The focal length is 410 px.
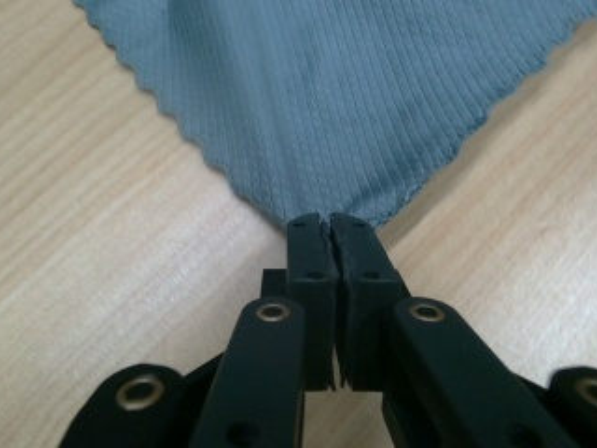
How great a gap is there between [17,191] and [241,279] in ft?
0.268

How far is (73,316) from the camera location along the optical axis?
113mm

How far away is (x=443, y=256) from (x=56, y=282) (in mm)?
112

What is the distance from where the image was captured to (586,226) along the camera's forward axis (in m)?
0.112

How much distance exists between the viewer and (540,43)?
0.127m

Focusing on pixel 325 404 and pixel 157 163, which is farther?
pixel 157 163

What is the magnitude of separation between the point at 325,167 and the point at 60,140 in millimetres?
93

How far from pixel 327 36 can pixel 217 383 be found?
0.112 metres

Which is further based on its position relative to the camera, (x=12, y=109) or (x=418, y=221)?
(x=12, y=109)

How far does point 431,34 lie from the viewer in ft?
0.400

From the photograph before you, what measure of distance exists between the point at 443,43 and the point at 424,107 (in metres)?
0.025

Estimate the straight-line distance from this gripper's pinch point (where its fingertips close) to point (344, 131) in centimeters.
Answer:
3.3

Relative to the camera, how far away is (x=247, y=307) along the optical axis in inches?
2.80

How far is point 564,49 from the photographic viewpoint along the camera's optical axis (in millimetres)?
131

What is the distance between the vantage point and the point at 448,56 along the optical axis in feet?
0.385

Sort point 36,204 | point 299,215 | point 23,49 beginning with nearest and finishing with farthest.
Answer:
point 299,215 → point 36,204 → point 23,49

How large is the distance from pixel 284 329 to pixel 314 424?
48 mm

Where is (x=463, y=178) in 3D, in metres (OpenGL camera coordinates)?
(0.048, 0.013, -0.119)

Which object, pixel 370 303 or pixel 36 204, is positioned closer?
pixel 370 303

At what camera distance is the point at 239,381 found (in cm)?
5.4

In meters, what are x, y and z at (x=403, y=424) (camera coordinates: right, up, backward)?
(0.018, -0.034, -0.069)

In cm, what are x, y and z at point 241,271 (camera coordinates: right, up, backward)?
(-1.6, -1.4, -11.4)

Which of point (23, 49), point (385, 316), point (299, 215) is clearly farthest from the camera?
point (23, 49)

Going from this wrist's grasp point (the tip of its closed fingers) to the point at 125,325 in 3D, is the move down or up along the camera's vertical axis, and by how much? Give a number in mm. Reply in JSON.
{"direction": "down", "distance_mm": 22}

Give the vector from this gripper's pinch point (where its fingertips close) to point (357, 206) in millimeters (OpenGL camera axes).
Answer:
(8, 11, 10)

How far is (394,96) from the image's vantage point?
115 millimetres

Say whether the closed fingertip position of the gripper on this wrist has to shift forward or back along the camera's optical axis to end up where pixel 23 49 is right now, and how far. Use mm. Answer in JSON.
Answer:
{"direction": "forward", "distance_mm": 36}
